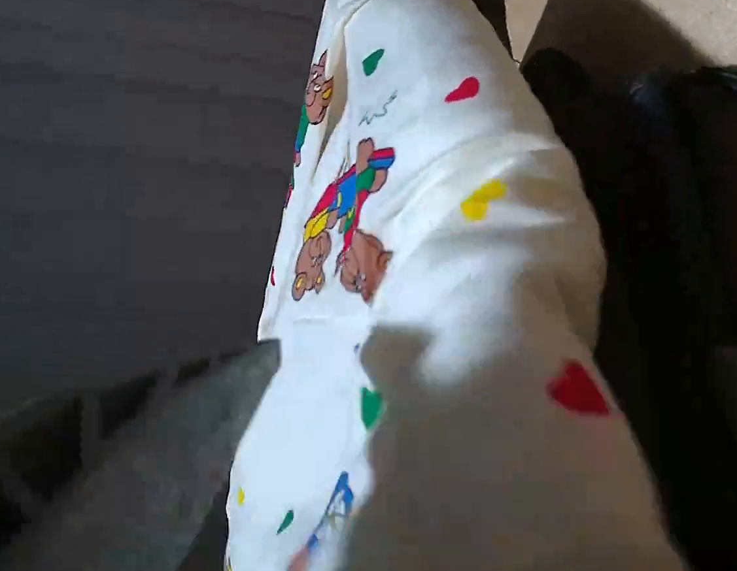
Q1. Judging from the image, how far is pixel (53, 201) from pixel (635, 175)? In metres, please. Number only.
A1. 1.31

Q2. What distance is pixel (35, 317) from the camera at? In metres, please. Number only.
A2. 1.63

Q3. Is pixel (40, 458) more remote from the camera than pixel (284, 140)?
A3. No.

